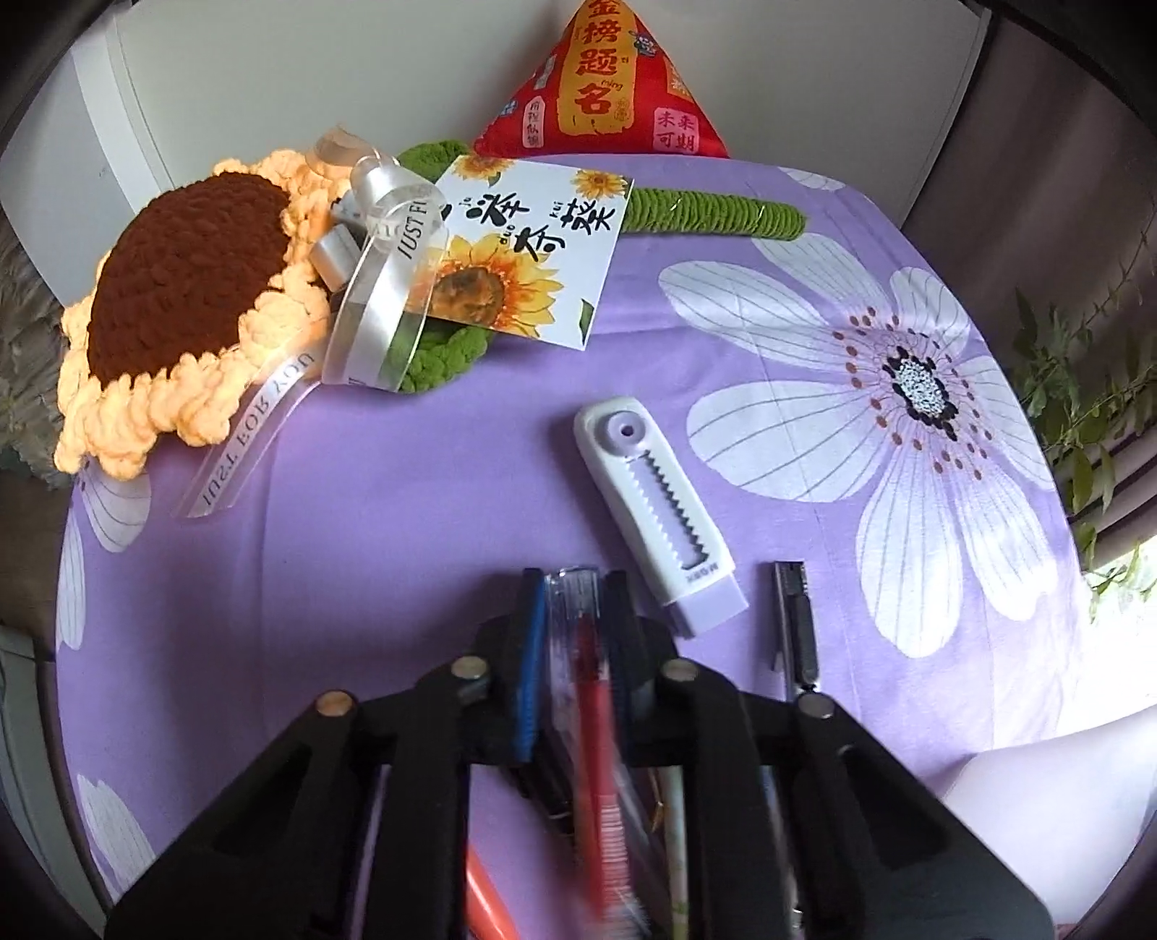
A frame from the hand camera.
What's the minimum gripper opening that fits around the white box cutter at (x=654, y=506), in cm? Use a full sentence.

The breadth of the white box cutter at (x=654, y=506) is about 2.5 centimetres.

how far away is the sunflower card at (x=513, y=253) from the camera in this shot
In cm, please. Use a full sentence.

The distance from the camera to the sunflower card at (x=513, y=253) is 15.0 centimetres.

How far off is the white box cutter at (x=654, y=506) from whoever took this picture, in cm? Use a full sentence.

The white box cutter at (x=654, y=506) sits 12.4 centimetres from the camera.

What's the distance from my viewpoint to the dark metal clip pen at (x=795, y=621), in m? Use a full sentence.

From the lens, the dark metal clip pen at (x=795, y=621) is about 0.114 metres away.

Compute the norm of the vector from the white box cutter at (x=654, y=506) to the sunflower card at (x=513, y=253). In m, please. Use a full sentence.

Between the white box cutter at (x=654, y=506) and the sunflower card at (x=513, y=253), the distance is 0.105 metres.

